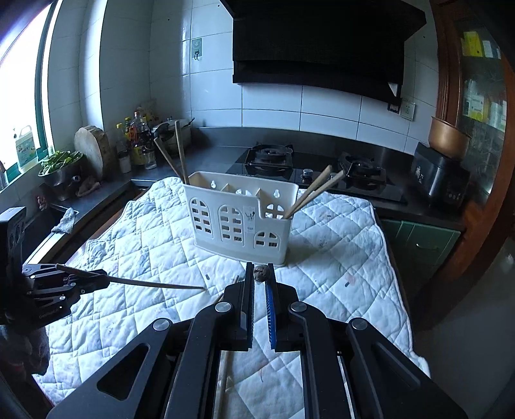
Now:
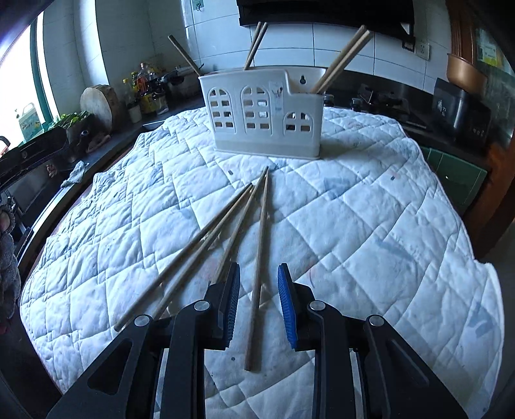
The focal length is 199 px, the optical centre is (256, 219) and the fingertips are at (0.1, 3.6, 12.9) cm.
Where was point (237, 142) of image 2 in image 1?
[214, 245]
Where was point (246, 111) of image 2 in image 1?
[223, 225]
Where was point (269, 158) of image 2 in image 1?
[241, 263]
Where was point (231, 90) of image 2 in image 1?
[210, 205]
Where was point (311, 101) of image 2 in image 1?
[280, 224]
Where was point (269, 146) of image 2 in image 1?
[241, 253]
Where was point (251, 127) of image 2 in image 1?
[226, 237]
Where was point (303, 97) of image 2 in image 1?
[272, 221]
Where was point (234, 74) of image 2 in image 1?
[213, 192]
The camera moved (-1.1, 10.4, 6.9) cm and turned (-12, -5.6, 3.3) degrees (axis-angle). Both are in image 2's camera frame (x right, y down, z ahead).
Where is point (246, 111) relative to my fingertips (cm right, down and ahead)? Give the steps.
In image 1: (223, 225)
Lens distortion: too large to triangulate
Estimated depth: about 26.9 cm
Right of the camera: about -1.5 cm
Down from the camera: about -16.4 cm
Offset = (right, down, depth) - fingertips = (-1.5, -16.4, 26.9) - (0.1, 3.6, 12.9) = (-1.6, -20.0, 14.0) cm
Is that point where the fingertips would close? no
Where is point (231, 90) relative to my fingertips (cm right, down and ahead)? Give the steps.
In image 1: (210, 205)
Lens distortion: too large to triangulate
Estimated depth: about 24.9 cm
Right of the camera: about -3.7 cm
Down from the camera: about -19.1 cm
Offset = (right, down, depth) - fingertips = (-3.7, -19.1, 24.9) - (0.1, 3.6, 12.9) = (-3.8, -22.7, 12.0) cm
Is that point where the fingertips would close? no
